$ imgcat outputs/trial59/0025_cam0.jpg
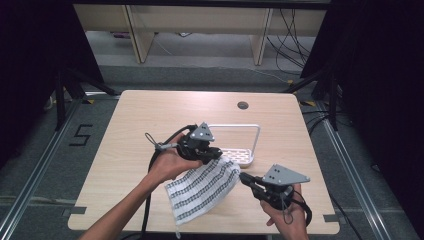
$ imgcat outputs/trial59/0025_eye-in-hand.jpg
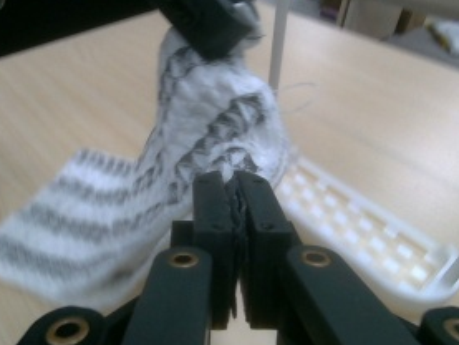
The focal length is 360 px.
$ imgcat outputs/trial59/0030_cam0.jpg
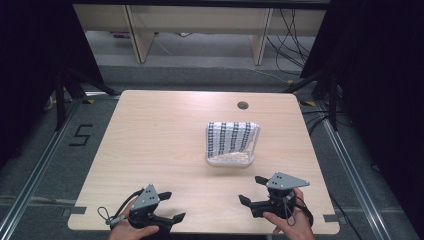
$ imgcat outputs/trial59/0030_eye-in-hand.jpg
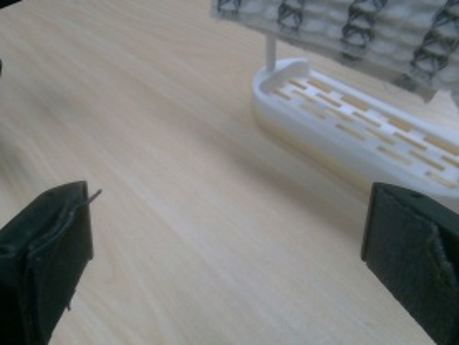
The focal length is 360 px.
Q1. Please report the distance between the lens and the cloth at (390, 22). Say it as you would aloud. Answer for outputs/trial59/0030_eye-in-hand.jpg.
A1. seventeen centimetres

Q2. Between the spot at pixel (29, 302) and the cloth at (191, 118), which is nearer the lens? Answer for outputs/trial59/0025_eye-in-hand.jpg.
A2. the cloth at (191, 118)

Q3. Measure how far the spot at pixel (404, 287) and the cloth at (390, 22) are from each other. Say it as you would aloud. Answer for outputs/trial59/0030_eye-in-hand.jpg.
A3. thirteen centimetres

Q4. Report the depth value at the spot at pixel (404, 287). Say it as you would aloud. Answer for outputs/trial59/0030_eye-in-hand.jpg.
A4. nine centimetres

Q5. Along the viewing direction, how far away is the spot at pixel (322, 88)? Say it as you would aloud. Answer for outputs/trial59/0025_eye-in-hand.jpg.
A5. forty-five centimetres

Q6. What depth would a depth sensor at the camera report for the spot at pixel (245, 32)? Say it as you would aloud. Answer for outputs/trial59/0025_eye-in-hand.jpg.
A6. fourteen centimetres

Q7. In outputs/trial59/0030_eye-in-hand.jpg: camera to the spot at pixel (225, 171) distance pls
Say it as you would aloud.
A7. twenty-five centimetres

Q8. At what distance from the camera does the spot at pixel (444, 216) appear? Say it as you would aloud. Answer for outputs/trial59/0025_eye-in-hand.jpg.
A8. thirty-one centimetres

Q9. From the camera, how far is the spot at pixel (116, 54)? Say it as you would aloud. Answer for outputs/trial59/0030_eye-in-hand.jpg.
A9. thirty-six centimetres

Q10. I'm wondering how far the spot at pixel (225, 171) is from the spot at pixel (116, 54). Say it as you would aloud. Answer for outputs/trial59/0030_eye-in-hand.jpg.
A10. twenty centimetres

